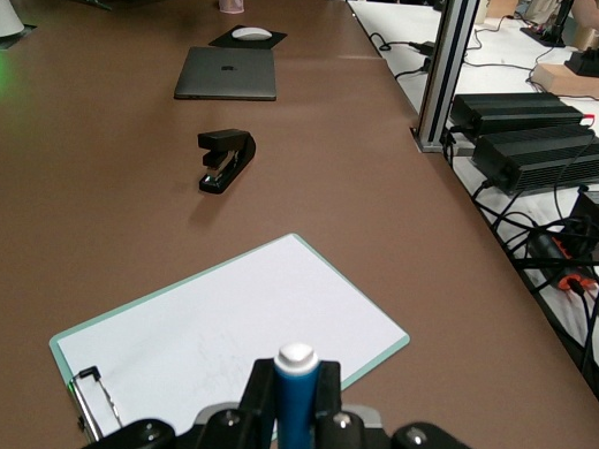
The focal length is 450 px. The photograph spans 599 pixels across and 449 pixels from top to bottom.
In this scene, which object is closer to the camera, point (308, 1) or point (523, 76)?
point (523, 76)

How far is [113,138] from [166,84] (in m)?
0.258

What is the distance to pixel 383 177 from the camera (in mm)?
742

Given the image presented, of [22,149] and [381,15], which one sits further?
[381,15]

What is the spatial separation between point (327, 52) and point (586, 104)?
695 millimetres

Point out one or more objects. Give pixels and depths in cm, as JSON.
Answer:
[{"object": "blue marker", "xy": [296, 416], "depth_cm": 15.1}, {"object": "clipboard", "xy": [228, 341], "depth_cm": 46.9}]

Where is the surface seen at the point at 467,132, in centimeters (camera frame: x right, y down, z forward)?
(33.7, -18.4, 87.6)

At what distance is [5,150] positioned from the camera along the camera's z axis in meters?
0.748

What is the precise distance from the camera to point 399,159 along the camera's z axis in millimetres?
795

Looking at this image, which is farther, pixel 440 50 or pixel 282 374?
pixel 440 50

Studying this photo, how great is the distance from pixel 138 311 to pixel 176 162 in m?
0.316

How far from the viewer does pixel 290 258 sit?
0.575m

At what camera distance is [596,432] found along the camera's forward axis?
404mm

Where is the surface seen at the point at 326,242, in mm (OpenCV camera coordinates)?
(37, 24, 605)

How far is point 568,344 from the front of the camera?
49.3cm

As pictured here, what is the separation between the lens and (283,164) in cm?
75.8

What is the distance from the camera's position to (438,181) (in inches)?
29.23

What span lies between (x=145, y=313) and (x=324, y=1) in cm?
160.4
